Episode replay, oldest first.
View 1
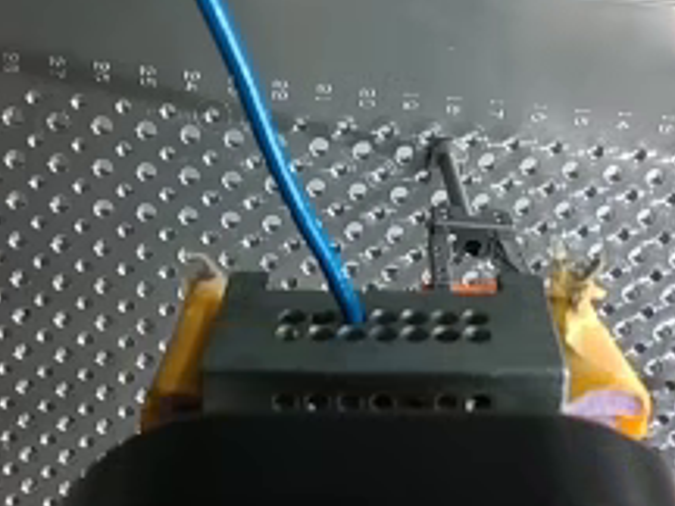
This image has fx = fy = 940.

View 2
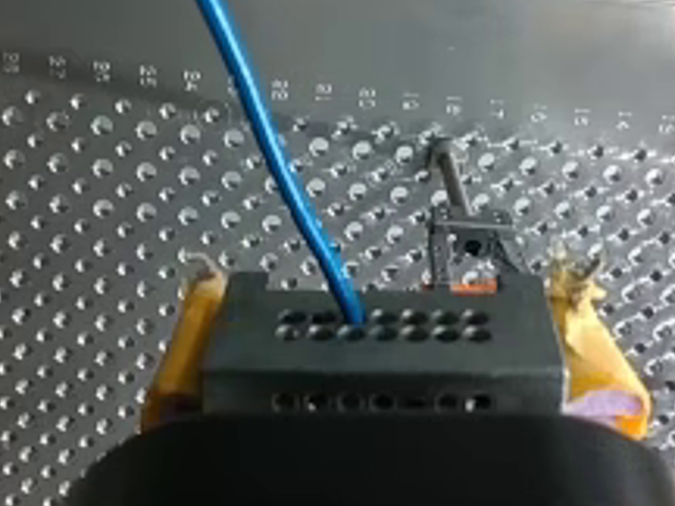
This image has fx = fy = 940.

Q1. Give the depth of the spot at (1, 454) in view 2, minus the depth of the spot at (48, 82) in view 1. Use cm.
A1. 7.2 centimetres.

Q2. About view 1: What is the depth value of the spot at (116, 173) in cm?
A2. 47.2 centimetres.

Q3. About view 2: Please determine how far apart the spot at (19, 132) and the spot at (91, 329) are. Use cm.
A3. 10.7 centimetres.

